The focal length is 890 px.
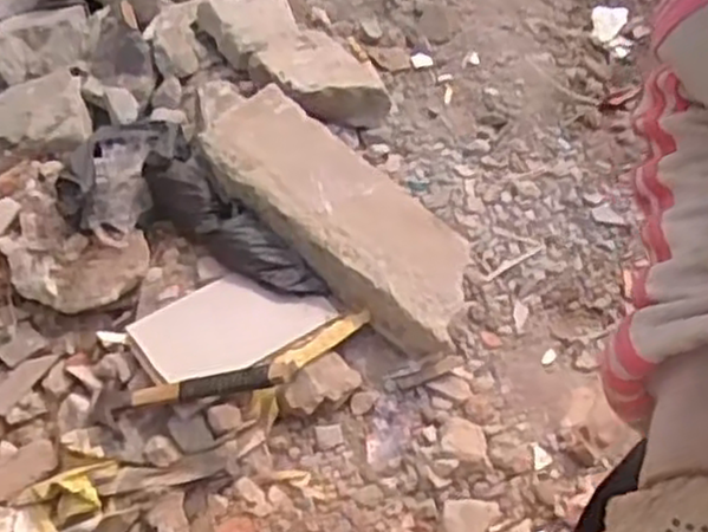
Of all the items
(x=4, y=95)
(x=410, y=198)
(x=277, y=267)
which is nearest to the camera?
(x=277, y=267)

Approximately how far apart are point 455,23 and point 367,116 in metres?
0.48

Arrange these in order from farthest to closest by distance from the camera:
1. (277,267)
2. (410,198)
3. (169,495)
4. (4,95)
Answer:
(4,95), (410,198), (277,267), (169,495)

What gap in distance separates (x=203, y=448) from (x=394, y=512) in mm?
339

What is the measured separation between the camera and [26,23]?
212.9 centimetres

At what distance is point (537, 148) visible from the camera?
6.555 ft

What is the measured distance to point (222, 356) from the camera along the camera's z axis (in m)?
1.54

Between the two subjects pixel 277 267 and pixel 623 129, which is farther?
pixel 623 129

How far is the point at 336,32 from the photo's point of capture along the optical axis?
2.27m

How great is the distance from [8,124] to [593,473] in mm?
1410

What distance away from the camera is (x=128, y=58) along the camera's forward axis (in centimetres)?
206.8

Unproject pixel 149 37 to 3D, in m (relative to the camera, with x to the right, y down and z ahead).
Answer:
(-0.486, -0.543, 2.087)

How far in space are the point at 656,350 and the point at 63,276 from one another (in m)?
1.49

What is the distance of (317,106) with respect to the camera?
6.206 feet

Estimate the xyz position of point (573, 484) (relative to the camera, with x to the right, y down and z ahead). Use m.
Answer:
(0.361, 0.358, 1.487)

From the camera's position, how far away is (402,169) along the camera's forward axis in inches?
74.69

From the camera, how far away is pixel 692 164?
40.7cm

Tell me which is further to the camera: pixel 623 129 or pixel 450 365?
pixel 623 129

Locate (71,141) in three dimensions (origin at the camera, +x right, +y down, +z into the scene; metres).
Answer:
(-0.626, -0.277, 1.960)

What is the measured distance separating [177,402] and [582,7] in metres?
1.56

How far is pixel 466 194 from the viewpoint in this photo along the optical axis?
1.89 meters

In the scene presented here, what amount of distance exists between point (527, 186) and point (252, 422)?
2.592 ft

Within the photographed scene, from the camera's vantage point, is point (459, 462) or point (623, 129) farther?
point (623, 129)
